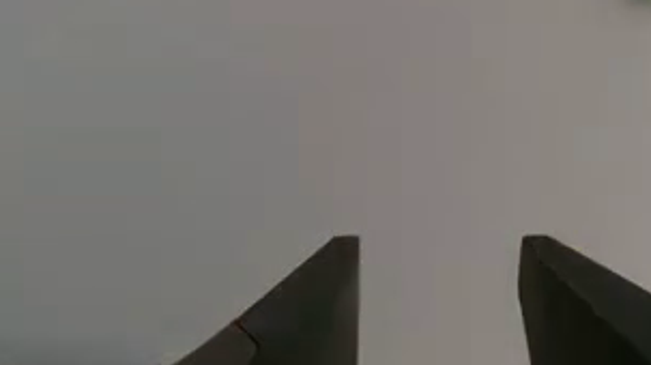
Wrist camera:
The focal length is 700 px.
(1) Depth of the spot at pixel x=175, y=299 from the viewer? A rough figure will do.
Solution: 18 centimeters
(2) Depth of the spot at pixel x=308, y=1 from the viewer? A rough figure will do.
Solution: 19 centimeters
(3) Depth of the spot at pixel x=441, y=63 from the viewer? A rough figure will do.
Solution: 20 centimeters
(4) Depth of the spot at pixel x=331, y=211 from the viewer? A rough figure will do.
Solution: 19 centimeters
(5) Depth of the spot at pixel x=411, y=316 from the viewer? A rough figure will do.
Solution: 21 centimeters
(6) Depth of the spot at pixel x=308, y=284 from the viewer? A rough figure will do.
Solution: 9 centimeters
